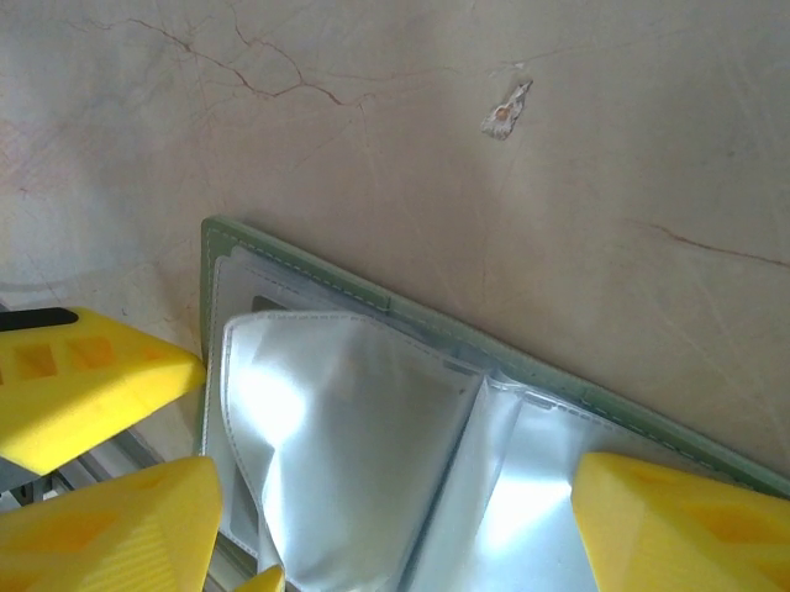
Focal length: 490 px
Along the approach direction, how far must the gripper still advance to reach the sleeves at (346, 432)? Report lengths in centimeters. 2.4 centimetres
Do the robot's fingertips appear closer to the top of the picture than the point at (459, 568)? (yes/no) yes
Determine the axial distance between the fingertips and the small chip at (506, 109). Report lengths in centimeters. 2.6 centimetres
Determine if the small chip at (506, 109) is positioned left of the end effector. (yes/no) no
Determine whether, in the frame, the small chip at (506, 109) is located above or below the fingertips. above
